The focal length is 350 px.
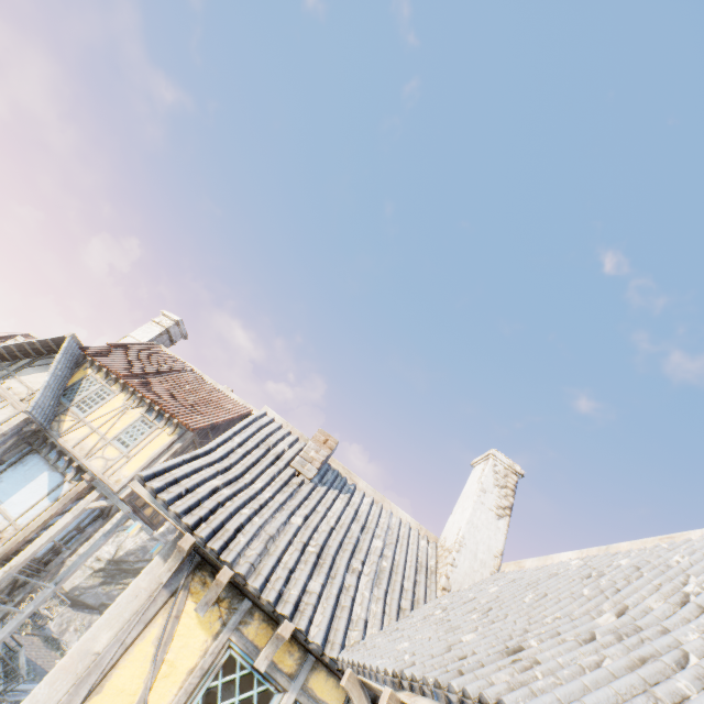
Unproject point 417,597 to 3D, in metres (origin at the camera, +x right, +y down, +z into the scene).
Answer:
(1.14, 4.28, 6.12)

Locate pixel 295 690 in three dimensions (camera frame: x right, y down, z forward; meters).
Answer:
(-0.70, 4.20, 4.38)

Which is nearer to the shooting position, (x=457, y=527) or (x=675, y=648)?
(x=675, y=648)

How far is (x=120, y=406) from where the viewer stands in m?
14.0

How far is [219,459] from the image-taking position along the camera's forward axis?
621 cm

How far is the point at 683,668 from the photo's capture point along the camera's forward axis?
1.78 m

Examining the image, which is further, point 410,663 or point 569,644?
point 410,663

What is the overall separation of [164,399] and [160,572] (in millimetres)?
10964

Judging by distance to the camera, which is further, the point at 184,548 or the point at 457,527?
the point at 457,527

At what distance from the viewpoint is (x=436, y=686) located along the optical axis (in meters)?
2.43

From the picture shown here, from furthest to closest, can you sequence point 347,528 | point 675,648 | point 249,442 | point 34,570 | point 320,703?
point 34,570, point 249,442, point 347,528, point 320,703, point 675,648

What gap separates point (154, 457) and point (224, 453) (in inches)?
326

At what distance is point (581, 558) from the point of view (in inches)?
205

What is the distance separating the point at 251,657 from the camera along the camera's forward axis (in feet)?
14.6

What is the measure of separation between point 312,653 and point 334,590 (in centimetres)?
77

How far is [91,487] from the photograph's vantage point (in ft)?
41.9

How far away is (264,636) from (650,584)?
440cm

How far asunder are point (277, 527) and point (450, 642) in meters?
3.05

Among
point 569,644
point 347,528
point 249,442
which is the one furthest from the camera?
point 249,442

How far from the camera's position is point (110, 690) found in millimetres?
3990

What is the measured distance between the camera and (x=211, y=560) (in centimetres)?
488

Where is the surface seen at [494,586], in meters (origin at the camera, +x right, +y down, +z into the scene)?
(2.24, 3.69, 5.52)

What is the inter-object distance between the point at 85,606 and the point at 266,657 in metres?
46.9
